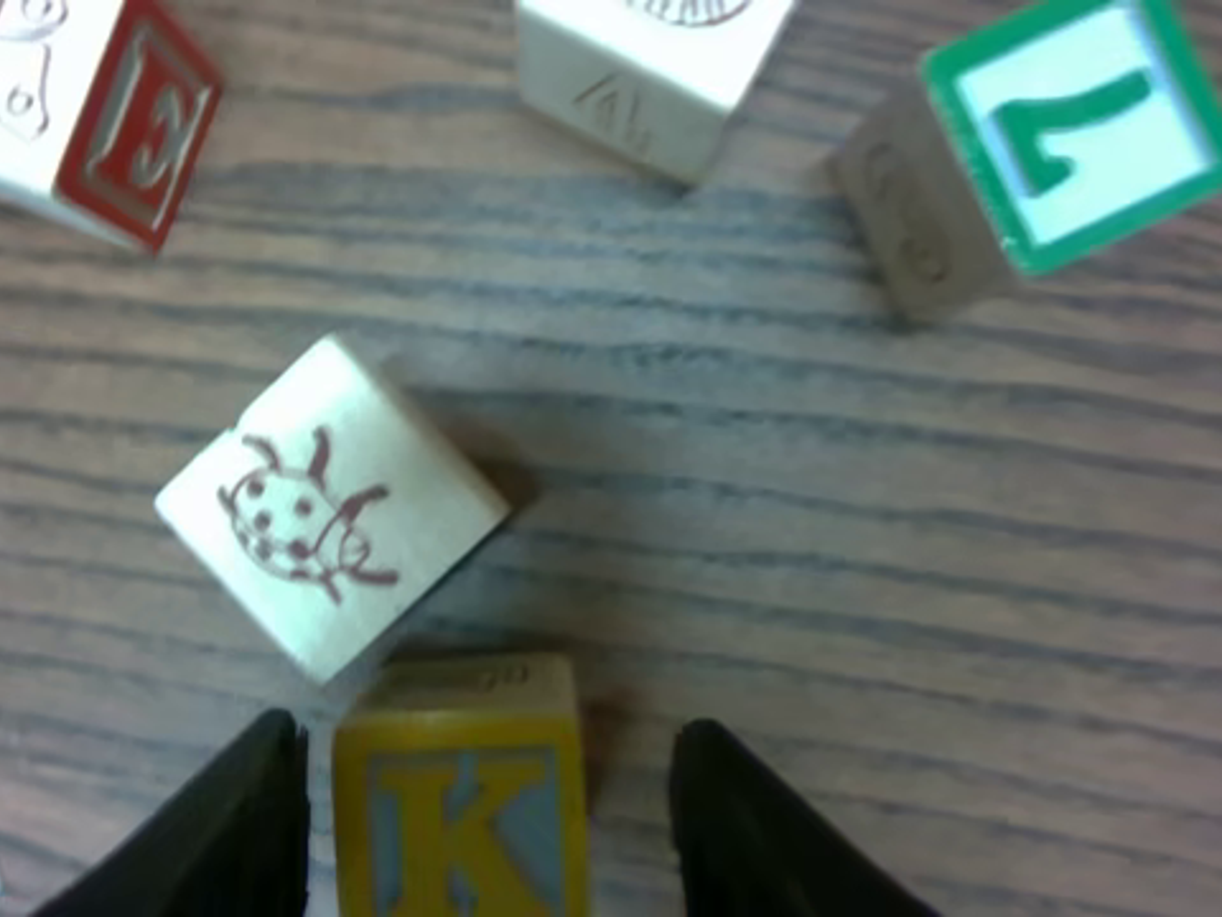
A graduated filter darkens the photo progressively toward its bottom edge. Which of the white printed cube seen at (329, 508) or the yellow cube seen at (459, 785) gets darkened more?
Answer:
the yellow cube
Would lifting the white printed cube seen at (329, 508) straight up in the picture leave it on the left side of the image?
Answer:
yes
